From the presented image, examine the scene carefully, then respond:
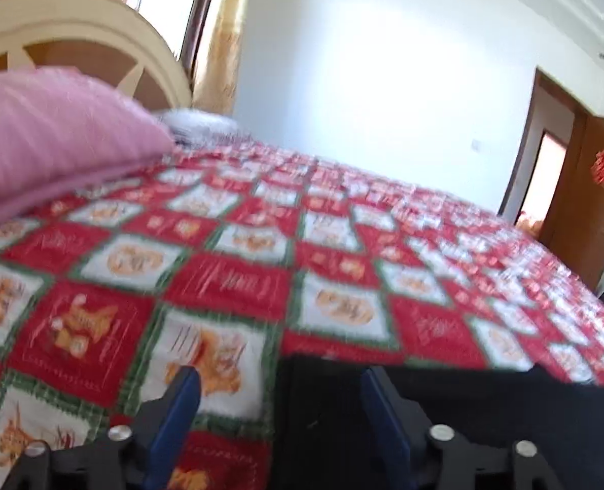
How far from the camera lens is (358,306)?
0.894 feet

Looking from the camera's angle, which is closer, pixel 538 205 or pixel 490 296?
pixel 490 296

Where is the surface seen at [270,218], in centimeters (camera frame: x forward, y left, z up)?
(44.0, 4.5, 3.8)

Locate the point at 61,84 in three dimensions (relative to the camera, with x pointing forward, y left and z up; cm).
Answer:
(32.7, 36.1, 27.3)

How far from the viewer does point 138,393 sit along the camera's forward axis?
0.145 m

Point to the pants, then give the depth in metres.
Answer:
(329, 462), 0.118 metres

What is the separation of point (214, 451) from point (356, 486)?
7.5 cm

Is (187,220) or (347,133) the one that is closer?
(187,220)

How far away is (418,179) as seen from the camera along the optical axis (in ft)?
7.801

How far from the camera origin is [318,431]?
13.0 centimetres

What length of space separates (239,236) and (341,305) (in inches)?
5.79

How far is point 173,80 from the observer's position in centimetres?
125.6

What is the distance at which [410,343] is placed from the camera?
24.0 centimetres

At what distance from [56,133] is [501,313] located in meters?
0.660

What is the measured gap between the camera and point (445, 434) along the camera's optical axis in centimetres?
6.4

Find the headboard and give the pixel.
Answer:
(34, 37)

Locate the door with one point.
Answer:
[593, 199]

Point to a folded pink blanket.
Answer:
[25,144]

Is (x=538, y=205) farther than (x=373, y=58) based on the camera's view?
Yes

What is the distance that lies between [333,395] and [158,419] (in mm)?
104

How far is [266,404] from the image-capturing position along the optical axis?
0.158 meters
